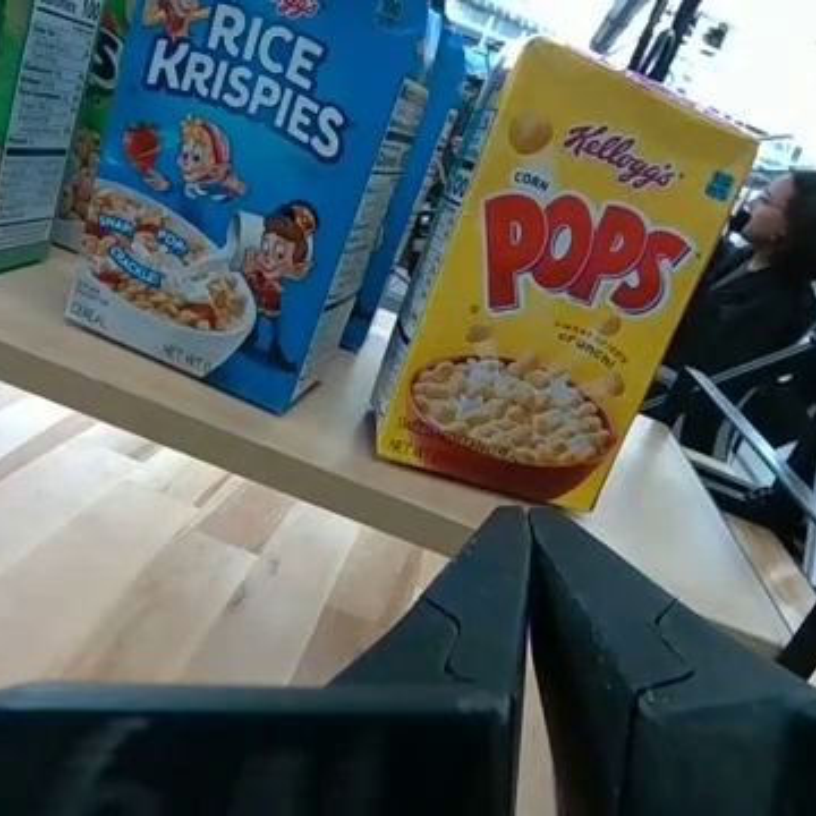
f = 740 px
Q: The yellow cereal box at pixel x=601, y=171: how wide?
a: 155 mm
b: 310 mm
c: 77 mm
d: 622 mm
A: c: 77 mm
Q: What's the distance to the blue box at pixel x=273, y=87 from the camera position?
a: 398 mm
b: 195 mm
c: 570 mm
d: 279 mm
A: b: 195 mm
Q: How long is the yellow cereal box at pixel x=601, y=171 in reality?
a: 66 mm
b: 224 mm
c: 122 mm
d: 412 mm
A: c: 122 mm
